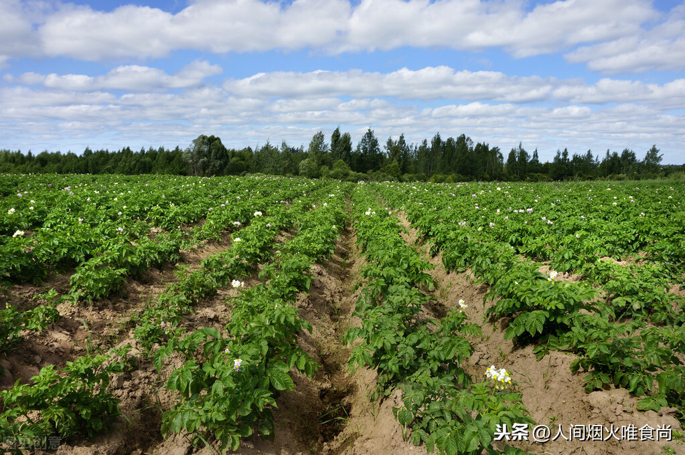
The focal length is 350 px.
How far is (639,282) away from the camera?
4.66 m

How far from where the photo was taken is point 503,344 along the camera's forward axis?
511 centimetres

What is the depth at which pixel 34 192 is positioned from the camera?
12.6m

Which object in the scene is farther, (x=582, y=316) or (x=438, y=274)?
(x=438, y=274)

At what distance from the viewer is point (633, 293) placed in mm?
4770

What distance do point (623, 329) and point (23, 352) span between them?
6518 mm

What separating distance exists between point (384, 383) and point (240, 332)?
67.5 inches

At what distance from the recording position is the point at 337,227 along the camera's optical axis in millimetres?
10453

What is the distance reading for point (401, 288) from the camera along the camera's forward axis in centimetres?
467

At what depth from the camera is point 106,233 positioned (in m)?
7.10

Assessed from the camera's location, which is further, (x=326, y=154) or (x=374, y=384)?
(x=326, y=154)

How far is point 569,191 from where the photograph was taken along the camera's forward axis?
18.6 meters

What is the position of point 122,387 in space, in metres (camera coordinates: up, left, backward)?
(-1.72, 2.38, -3.82)

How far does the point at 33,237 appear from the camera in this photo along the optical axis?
5.91m

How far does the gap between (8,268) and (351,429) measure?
5.49m

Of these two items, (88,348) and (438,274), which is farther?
(438,274)

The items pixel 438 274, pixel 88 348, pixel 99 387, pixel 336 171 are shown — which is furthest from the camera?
pixel 336 171

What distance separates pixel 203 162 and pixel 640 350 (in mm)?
66021

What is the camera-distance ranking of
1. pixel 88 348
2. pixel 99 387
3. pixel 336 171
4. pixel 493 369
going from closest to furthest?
pixel 493 369 < pixel 99 387 < pixel 88 348 < pixel 336 171

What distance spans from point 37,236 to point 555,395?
817cm

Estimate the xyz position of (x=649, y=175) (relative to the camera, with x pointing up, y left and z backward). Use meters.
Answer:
(7.17, -42.39, -48.94)

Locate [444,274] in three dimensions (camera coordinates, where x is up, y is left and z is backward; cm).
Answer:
(-110, -238, -824)

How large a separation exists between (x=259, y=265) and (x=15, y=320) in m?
4.16
